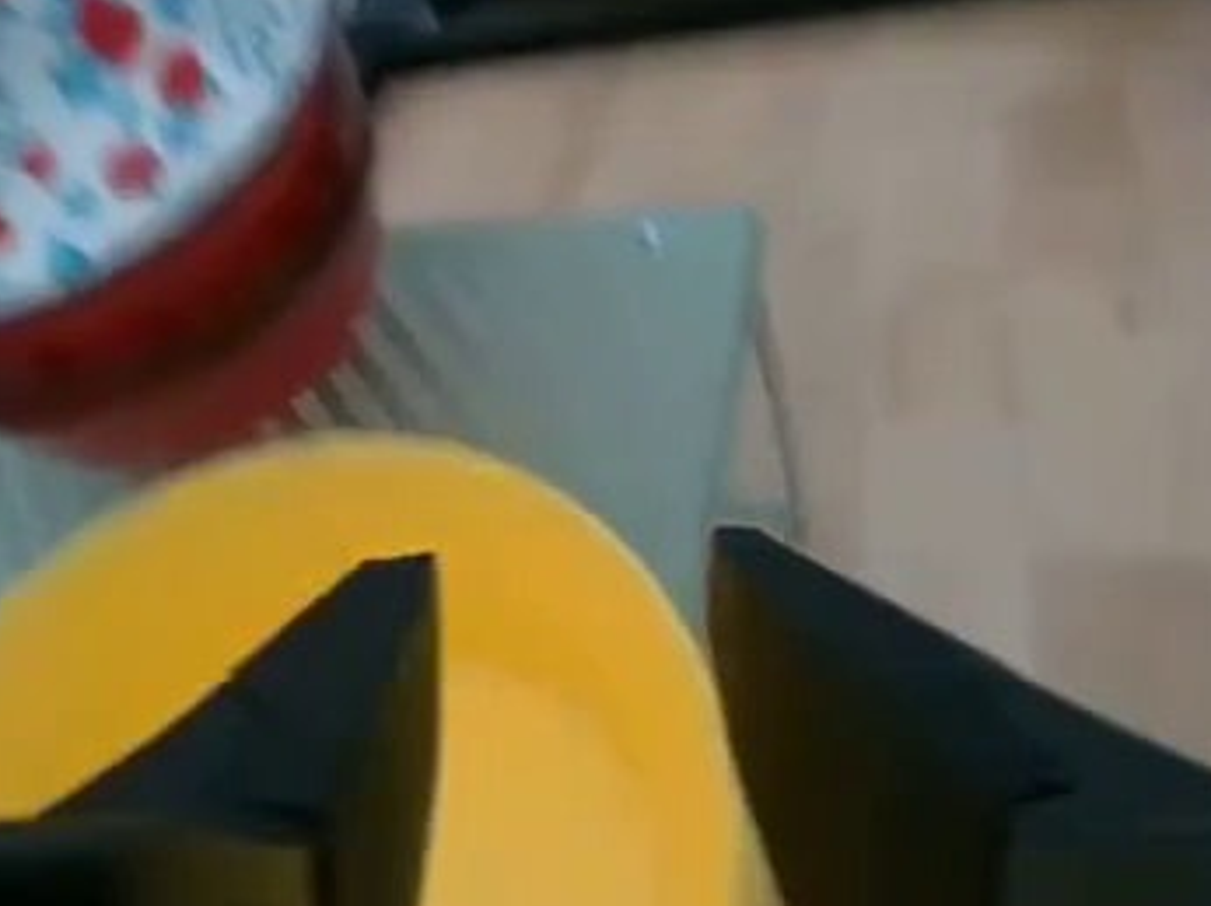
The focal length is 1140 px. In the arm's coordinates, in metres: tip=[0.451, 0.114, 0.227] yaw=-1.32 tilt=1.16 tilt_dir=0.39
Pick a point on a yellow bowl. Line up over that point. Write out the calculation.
Yellow bowl: pixel (103, 676)
Going straight down, the gripper lands at: (645, 757)
Offset right in the image ≈ -0.083 m
Offset up in the image ≈ 0.026 m
Image right, in the arm's axes = (cos(yaw), sin(yaw)) = (cos(-1.32), sin(-1.32)) = (0.248, -0.969)
Image up, in the arm's axes = (-sin(yaw), cos(yaw)) = (0.969, 0.248)
Move = offset right * image right + offset up * image up = -0.083 * (0.248, -0.969) + 0.026 * (0.969, 0.248) = (0.005, 0.087) m
Target = tip + move = (0.451, 0.114) + (0.005, 0.087) = (0.456, 0.201) m
Distance to move = sqrt(0.005^2 + 0.087^2) = 0.087 m
Lined up already (within 0.02 m)? 0.087 >= 0.02, so no
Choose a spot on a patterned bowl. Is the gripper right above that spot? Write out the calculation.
Patterned bowl: pixel (75, 99)
Going straight down, the gripper lands at: (645, 757)
Offset right in the image ≈ -0.112 m
Offset up in the image ≈ 0.169 m
Image right, in the arm's axes = (cos(yaw), sin(yaw)) = (cos(-1.32), sin(-1.32)) = (0.248, -0.969)
Image up, in the arm's axes = (-sin(yaw), cos(yaw)) = (0.969, 0.248)
Move = offset right * image right + offset up * image up = -0.112 * (0.248, -0.969) + 0.169 * (0.969, 0.248) = (0.136, 0.150) m
Target = tip + move = (0.451, 0.114) + (0.136, 0.150) = (0.587, 0.264) m
Distance to move = sqrt(0.136^2 + 0.150^2) = 0.202 m
Lined up (within 0.02 m)? 0.202 >= 0.02, so no
